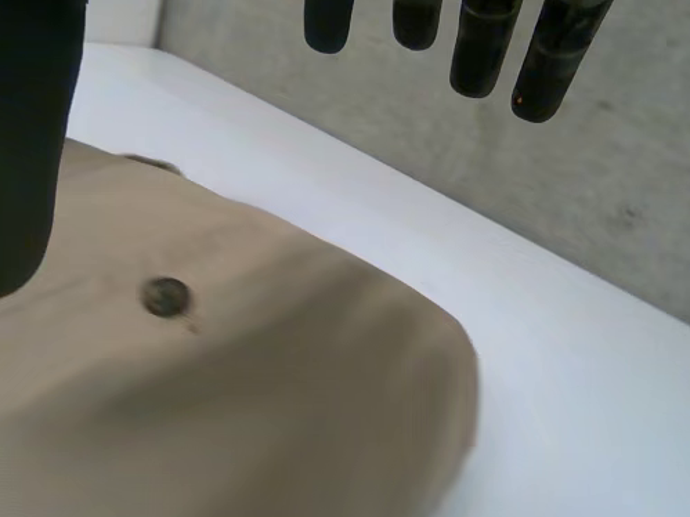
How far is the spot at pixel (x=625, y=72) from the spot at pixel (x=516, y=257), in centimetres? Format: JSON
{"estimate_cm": 22.1}
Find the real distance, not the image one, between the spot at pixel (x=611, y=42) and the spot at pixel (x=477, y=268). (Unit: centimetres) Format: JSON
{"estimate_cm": 28.4}
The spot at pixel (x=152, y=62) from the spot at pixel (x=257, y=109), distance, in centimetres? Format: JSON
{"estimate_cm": 20.5}
